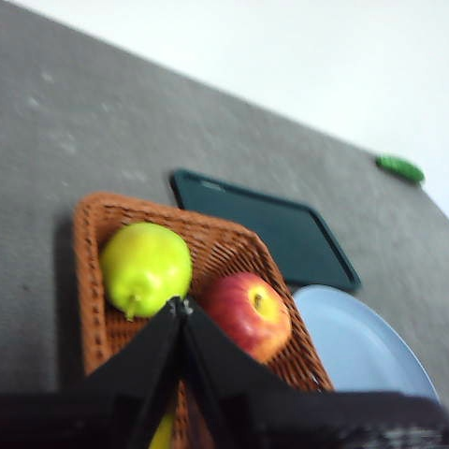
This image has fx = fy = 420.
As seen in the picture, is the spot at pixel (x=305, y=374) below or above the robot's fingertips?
below

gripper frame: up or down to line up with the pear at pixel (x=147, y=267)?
down

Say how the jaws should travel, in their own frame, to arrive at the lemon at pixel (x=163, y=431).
0.4 cm to the left, 0.6 cm down and 4.1 cm back

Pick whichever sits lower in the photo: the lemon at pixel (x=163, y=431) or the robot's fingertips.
the lemon at pixel (x=163, y=431)

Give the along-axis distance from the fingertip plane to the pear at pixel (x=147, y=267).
around 15.1 cm

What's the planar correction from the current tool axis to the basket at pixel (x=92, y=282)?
5.8 cm to the left and 6.1 cm down

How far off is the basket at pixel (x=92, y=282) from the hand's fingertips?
around 15.8 cm

